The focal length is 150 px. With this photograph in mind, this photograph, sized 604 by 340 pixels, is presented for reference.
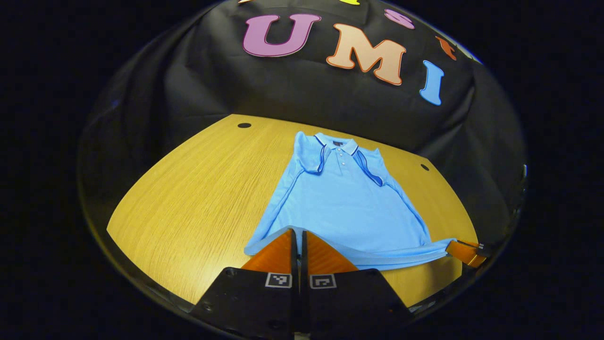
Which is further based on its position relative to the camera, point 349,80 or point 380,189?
point 349,80

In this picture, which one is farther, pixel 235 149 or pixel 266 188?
pixel 235 149

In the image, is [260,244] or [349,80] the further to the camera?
[349,80]

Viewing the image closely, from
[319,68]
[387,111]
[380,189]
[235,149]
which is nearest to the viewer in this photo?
[380,189]

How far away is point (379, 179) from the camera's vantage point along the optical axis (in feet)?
1.21

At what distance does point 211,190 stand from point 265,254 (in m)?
0.23

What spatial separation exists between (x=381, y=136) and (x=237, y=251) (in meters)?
0.71

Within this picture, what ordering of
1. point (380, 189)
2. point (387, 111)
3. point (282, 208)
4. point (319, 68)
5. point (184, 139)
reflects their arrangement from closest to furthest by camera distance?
point (282, 208), point (380, 189), point (319, 68), point (387, 111), point (184, 139)

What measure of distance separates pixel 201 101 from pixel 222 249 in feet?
2.30

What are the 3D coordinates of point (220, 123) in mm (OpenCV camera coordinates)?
(-336, -233, 527)

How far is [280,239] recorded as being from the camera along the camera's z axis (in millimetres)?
120

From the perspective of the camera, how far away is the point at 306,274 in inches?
2.82

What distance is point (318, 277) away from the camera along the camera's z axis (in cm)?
6.4

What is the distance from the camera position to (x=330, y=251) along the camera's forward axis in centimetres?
10.1

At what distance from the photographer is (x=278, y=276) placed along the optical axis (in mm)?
65

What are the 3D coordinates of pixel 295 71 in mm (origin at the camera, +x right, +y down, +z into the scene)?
(-27, -453, 463)

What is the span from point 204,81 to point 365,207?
2.717ft

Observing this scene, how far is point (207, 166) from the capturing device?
31.6 centimetres

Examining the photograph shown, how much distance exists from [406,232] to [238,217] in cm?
33.2

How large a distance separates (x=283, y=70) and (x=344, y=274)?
2.186 ft

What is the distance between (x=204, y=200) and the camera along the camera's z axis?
24.1 cm

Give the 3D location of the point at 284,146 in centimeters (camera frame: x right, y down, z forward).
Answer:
(-5.2, -9.2, 44.5)

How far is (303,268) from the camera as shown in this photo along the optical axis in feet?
0.26
